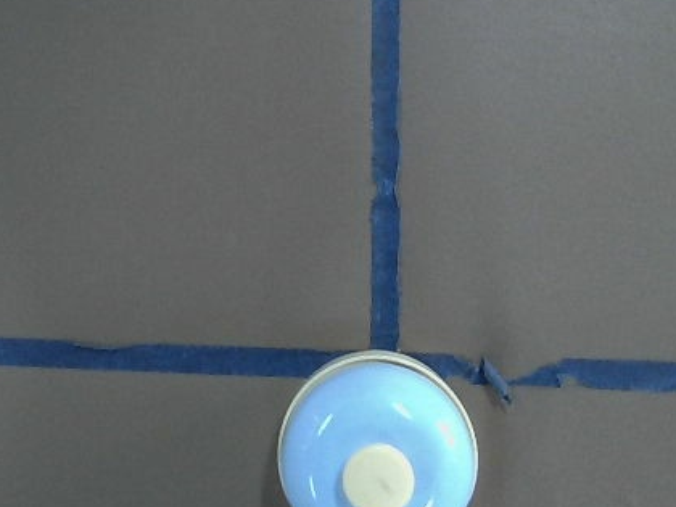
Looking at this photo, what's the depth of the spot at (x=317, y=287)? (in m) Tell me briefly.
Its depth is about 0.265 m.

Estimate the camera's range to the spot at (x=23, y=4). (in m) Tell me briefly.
Around 0.276 m.

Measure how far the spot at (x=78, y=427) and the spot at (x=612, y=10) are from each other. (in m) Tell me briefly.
It's about 0.242 m.

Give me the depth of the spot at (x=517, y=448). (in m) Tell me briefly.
The depth is 0.258 m.

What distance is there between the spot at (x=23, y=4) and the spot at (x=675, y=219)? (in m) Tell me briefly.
Around 0.251 m.

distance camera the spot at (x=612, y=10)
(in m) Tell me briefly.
Somewhere near 0.266 m.

